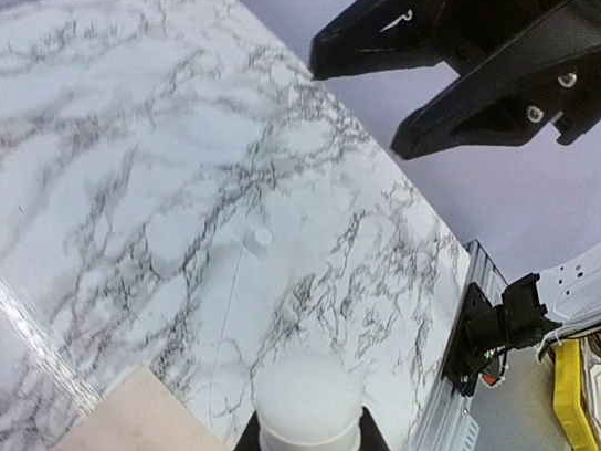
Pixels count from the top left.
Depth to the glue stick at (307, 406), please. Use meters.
about 0.053 meters

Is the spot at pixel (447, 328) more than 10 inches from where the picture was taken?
yes

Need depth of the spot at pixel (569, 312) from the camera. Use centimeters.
about 36.3 centimeters

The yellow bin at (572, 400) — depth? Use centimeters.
about 53.8 centimeters

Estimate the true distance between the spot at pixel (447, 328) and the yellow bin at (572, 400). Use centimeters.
about 37.9 centimeters

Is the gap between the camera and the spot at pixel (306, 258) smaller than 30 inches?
yes

